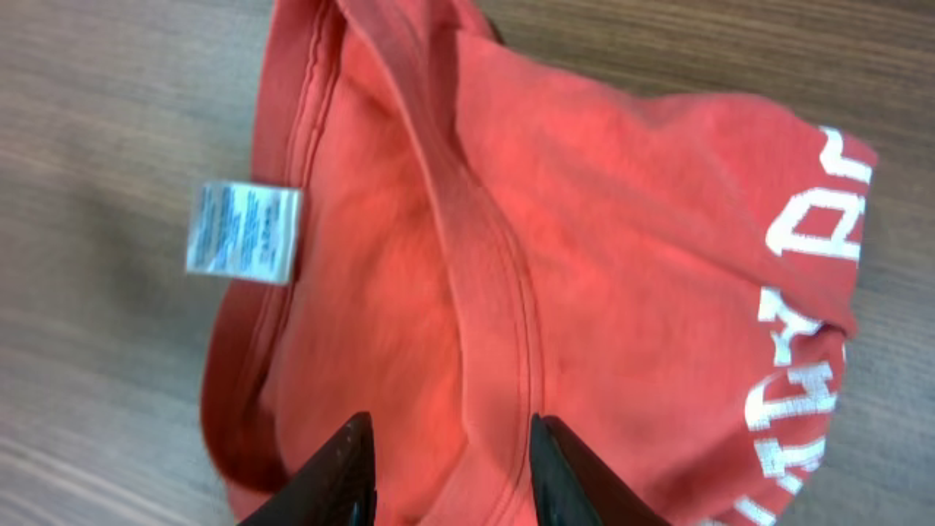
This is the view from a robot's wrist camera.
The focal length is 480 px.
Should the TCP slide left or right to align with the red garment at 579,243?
Right.
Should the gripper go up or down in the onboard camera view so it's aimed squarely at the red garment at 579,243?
Up.
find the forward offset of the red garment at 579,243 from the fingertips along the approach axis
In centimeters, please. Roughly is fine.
6 cm.
